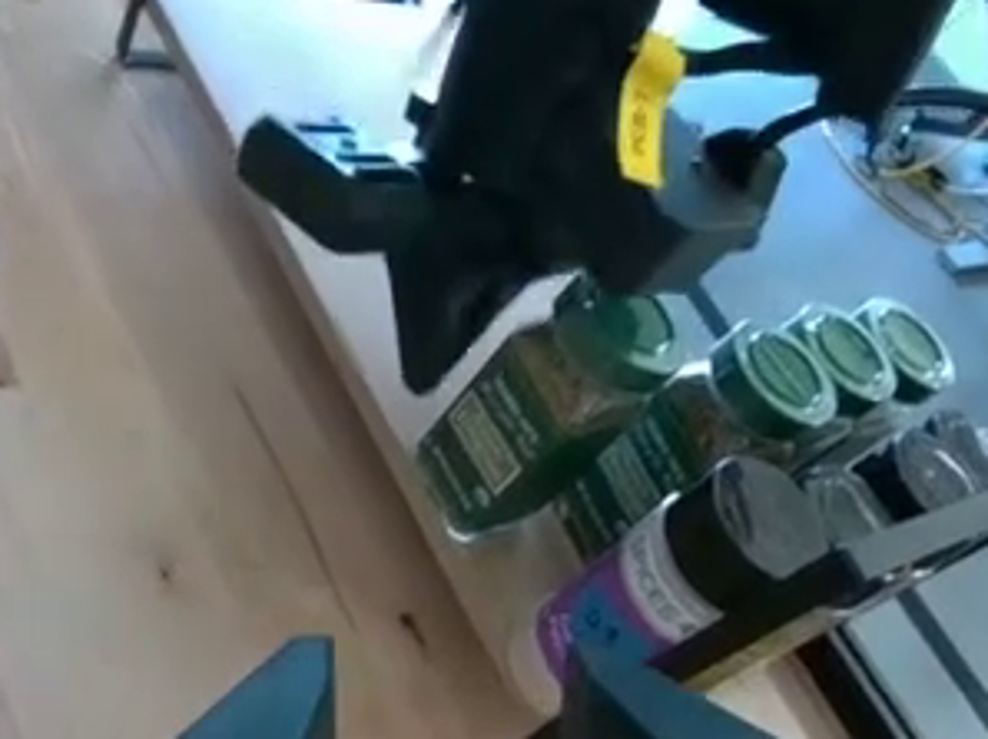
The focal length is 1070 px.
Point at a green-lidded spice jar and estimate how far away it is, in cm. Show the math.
Pixel: (552, 399)
Opposite edges: (499, 349), (601, 448)
Span in the image = √((601 − 499)² + (448 − 349)²) = 142 px
Physical span ≈ 5.0 cm
Depth = focal length × physical span / span in the image = 1070 × 5.0 / 142 = 37.7 cm
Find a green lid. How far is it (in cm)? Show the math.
Pixel: (767, 372)
Opposite edges: (734, 335), (808, 428)
Span in the image = √((808 − 734)² + (428 − 335)²) = 119 px
Physical span ≈ 4.0 cm
Depth = focal length × physical span / span in the image = 1070 × 4.0 / 119 = 36.0 cm
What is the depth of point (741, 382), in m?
0.357
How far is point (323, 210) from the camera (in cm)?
29.8
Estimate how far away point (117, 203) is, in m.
0.486
